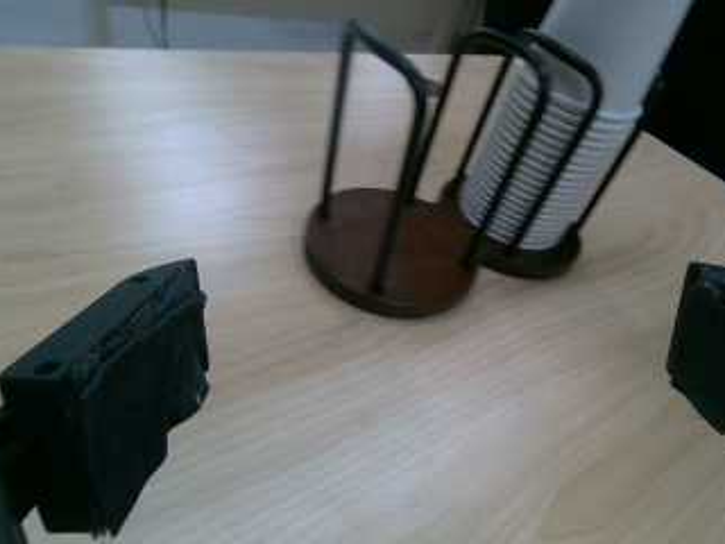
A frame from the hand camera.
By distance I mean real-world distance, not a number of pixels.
The vector from the point at (x=660, y=261) to the point at (x=313, y=427) has a length of 30.8 centimeters.
The vector from the point at (x=322, y=309) to the point at (x=565, y=193) has a length of 16.2 centimeters.
The vector from the point at (x=10, y=357) to the point at (x=370, y=513) has a length of 16.0 centimeters.
The camera is separated from the point at (x=370, y=513) by 19.0 centimeters.
Of the point at (x=313, y=427) and the point at (x=322, y=309), the one with the larger depth is the point at (x=322, y=309).
From the look of it, the point at (x=660, y=261) is 37.1 centimeters from the camera.
In camera coordinates, the point at (x=510, y=137) has a depth of 28.8 centimeters.
From where the picture was taken, the point at (x=565, y=193) is about 29.3 centimeters away.
